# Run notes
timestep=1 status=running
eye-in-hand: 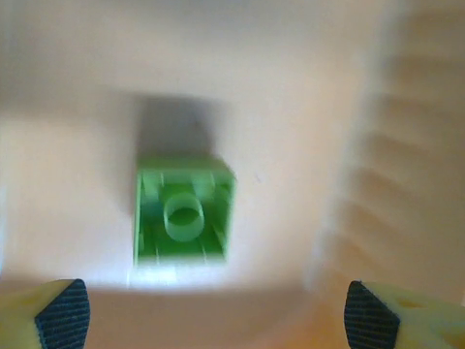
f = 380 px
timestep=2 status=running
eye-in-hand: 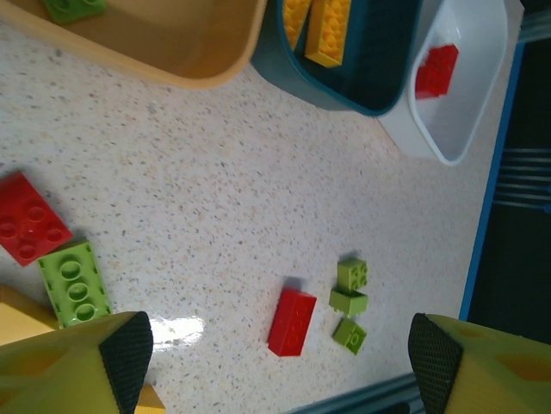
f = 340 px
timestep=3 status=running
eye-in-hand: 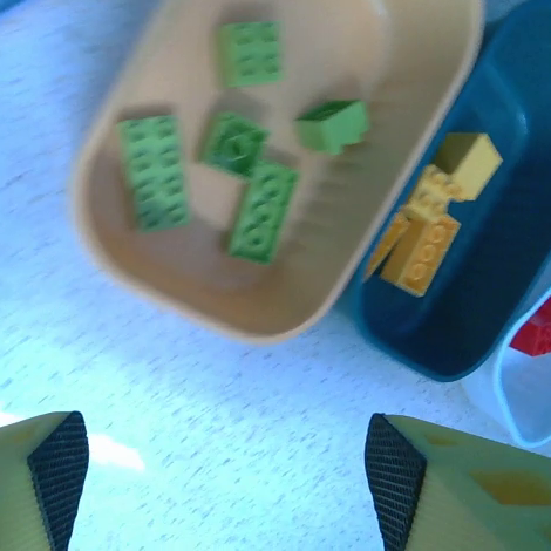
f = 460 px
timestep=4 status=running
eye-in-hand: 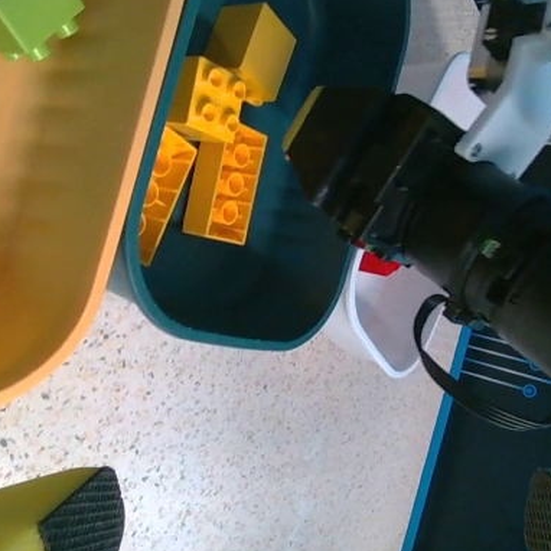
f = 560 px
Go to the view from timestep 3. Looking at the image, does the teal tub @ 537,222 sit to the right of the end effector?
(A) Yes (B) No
(A) Yes
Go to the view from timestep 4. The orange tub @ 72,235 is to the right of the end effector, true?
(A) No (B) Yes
(A) No
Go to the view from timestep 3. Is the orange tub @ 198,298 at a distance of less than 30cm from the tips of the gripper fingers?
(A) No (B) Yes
(B) Yes
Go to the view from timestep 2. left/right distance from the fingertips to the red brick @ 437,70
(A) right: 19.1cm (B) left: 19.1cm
(A) right: 19.1cm
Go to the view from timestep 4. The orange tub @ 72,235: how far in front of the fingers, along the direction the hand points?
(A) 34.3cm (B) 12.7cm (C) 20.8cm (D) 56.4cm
(B) 12.7cm
